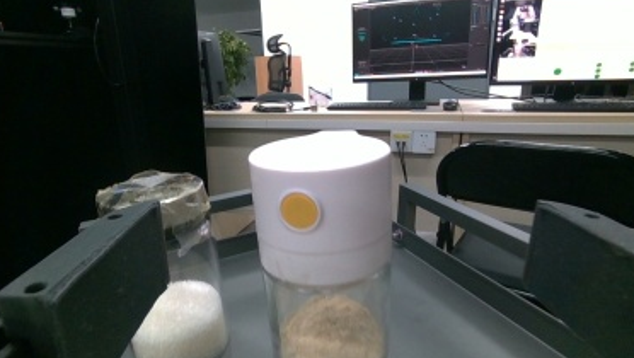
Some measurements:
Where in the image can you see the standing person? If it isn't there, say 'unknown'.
unknown
Any white-capped jar in view? (Y/N)
Y.
hey which is further back, pixel (x=457, y=188) or pixel (x=227, y=178)
Reply in plain English.
Of the two, pixel (x=457, y=188) and pixel (x=227, y=178), the farther is pixel (x=227, y=178).
Please report the distance between the lens and pixel (x=592, y=86). (in meters) Roughly is fine. Reply in plain English.
Pixel (x=592, y=86) is at a depth of 1.5 m.
